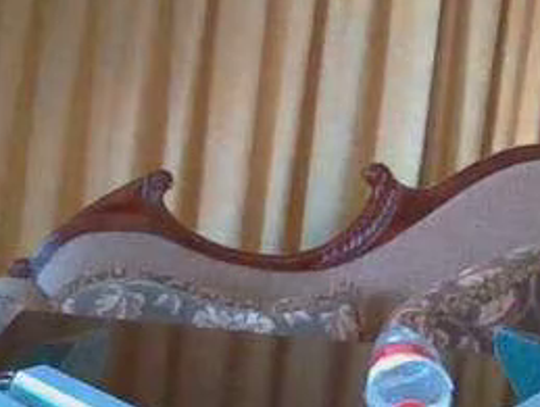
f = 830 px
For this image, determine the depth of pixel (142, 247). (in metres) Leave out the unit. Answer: 2.04
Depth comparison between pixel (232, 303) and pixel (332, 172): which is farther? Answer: pixel (332, 172)
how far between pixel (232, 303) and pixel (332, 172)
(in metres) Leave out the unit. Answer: 0.87
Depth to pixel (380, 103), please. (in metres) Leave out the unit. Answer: 2.67
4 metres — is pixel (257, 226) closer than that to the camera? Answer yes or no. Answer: yes
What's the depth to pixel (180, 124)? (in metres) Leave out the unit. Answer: 2.60
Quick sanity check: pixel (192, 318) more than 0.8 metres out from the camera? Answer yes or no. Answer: yes
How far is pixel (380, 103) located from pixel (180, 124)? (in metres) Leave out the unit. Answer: 0.65
